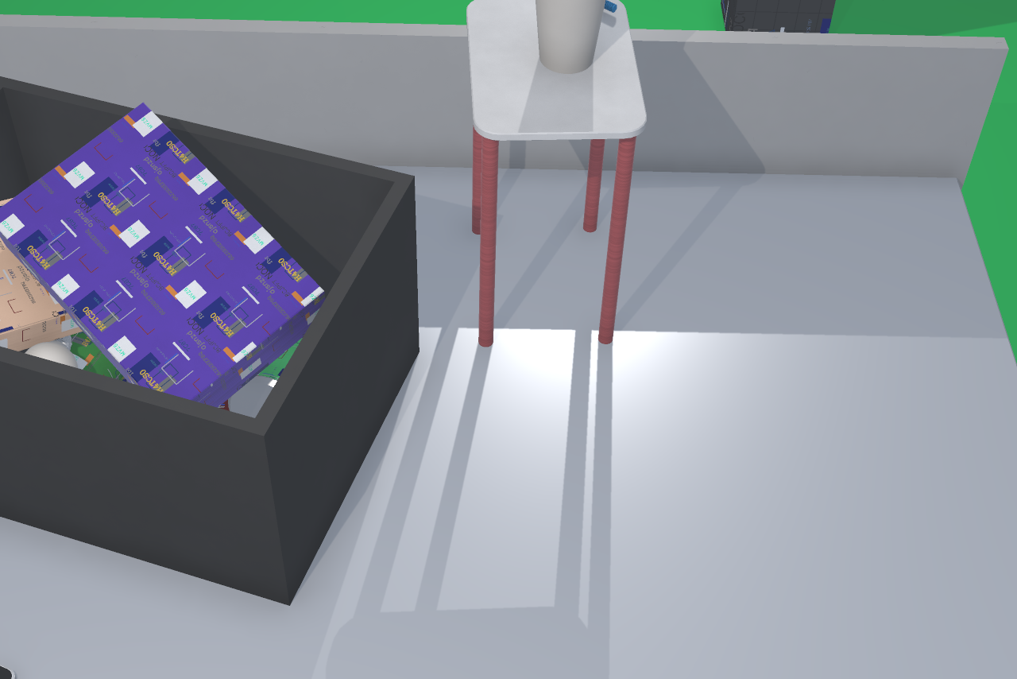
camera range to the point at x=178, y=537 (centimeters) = 116.8
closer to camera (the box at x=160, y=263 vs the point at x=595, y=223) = box at x=160, y=263
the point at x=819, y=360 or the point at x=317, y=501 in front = point at x=317, y=501
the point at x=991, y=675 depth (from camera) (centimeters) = 116.2
